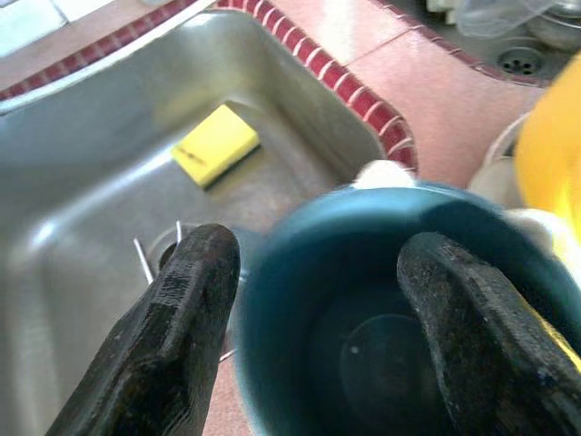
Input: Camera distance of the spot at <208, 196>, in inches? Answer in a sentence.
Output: It's roughly 17.5 inches from the lens.
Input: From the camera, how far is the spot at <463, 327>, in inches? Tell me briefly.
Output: About 2.8 inches from the camera.
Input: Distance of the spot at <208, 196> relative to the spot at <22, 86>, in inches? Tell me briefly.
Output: About 8.4 inches.
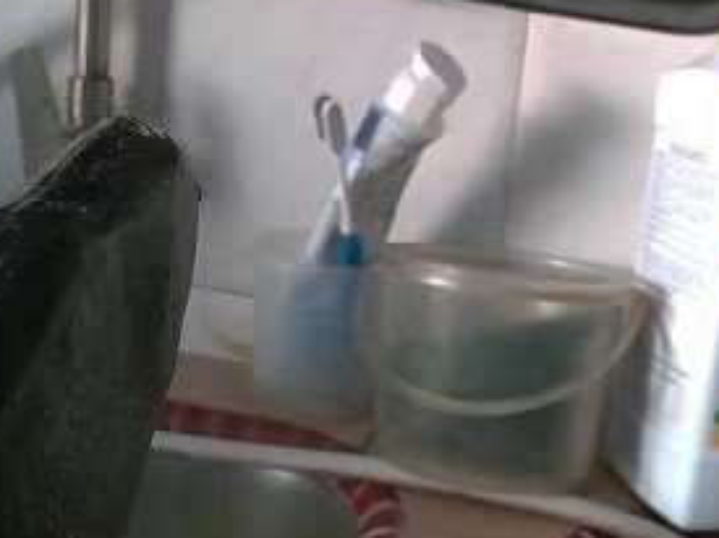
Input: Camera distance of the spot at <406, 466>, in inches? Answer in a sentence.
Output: It's roughly 18.1 inches from the lens.
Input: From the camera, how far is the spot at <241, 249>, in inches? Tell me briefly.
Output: About 22.7 inches from the camera.
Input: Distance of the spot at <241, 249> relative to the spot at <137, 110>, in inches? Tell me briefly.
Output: About 3.7 inches.
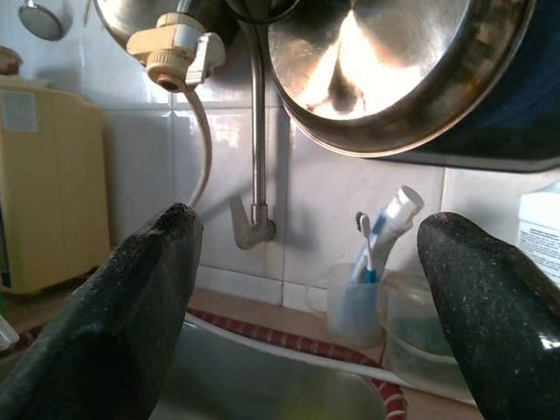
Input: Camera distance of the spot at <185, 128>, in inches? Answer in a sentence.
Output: It's roughly 20.9 inches from the lens.
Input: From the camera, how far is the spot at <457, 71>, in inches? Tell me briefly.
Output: About 11.9 inches from the camera.
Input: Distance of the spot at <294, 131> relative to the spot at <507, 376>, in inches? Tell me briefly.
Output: About 16.5 inches.
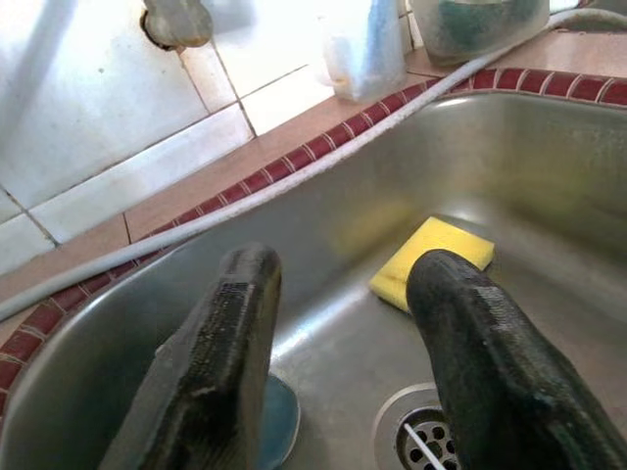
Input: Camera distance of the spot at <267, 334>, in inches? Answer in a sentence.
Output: It's roughly 3.1 inches from the lens.
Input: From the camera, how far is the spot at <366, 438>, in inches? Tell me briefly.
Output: About 11.4 inches from the camera.
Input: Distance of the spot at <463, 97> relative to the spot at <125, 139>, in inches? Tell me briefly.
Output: About 10.9 inches.
